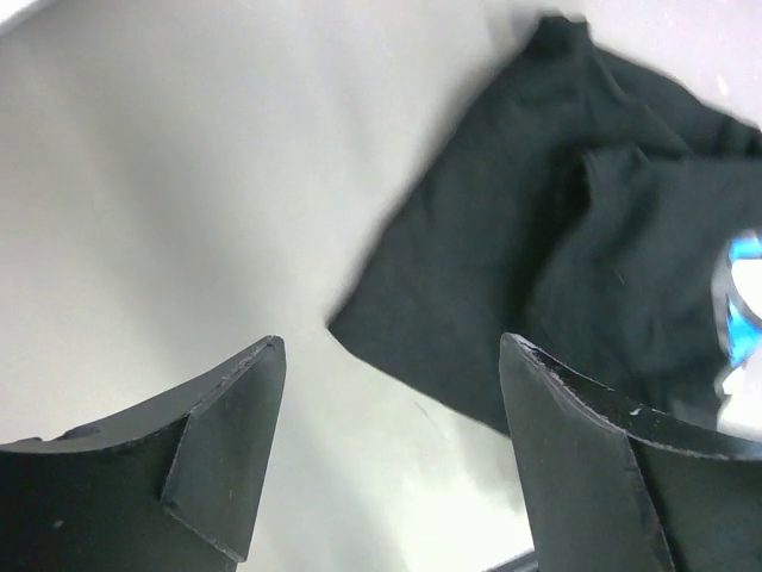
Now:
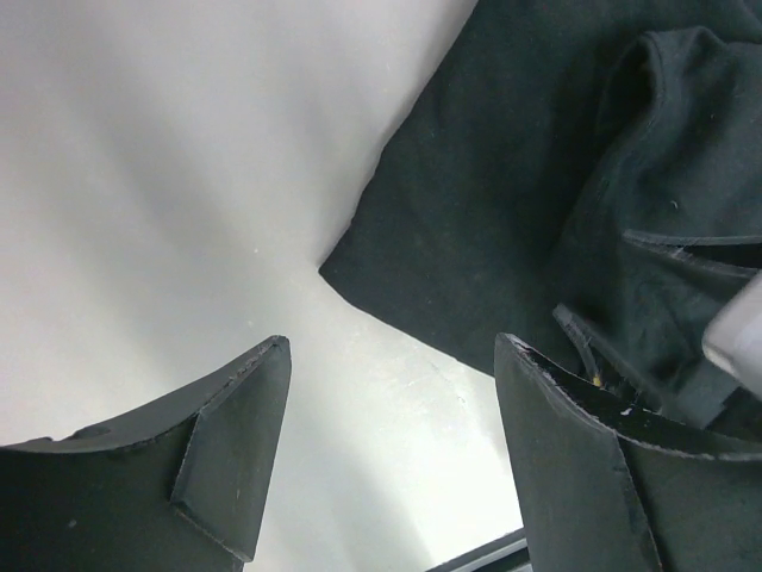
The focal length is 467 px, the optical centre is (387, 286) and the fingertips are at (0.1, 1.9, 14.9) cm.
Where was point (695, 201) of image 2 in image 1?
[638, 277]
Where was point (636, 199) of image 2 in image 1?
[589, 273]
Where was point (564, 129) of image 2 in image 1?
[528, 217]
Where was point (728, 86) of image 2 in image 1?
[654, 190]
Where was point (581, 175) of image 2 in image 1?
[543, 253]
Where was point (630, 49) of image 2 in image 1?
[575, 162]
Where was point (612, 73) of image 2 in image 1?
[564, 177]
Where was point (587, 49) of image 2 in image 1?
[544, 158]
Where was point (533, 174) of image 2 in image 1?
[503, 252]
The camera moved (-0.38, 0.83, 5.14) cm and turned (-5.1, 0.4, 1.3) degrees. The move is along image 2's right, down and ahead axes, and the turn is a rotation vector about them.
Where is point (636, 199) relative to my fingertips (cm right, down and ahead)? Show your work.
Same point in image 1: (589, 273)
Lens distortion: small
Without the rotation = (589, 273) rotated by (5.1, -0.4, -1.3) degrees = (586, 227)
Disparity in x = 586 - 636 = -50 px
Pixels from centre = 586 - 387 = 199 px
Depth = (focal length * move right - pixels from centre * move ahead) / disparity = (467 * (-0.38) - 199 * 5.14) / (-50) = (-177.46 - 1022.86) / (-50) = -1200.32 / (-50) = 24.0 cm
Right of the camera: about 13.0 cm
Down from the camera: about -4.5 cm
Offset = (right, down, depth) - fingertips = (13.0, -4.5, 24.0) - (0.1, 1.9, 14.9) = (12.9, -6.4, 9.1) cm
Between the fingers? no
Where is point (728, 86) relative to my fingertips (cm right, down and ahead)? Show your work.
Same point in image 1: (654, 190)
Lens distortion: small
Without the rotation = (654, 190) rotated by (5.1, -0.4, -1.3) degrees = (653, 140)
Disparity in x = 653 - 728 = -75 px
Pixels from centre = 653 - 387 = 266 px
Depth = (focal length * move right - pixels from centre * move ahead) / disparity = (467 * (-0.38) - 266 * 5.14) / (-75) = (-177.46 - 1367.24) / (-75) = -1544.7 / (-75) = 20.6 cm
Right of the camera: about 15.2 cm
Down from the camera: about -9.0 cm
Offset = (right, down, depth) - fingertips = (15.2, -9.0, 20.6) - (0.1, 1.9, 14.9) = (15.1, -10.9, 5.7) cm
Between the fingers? no
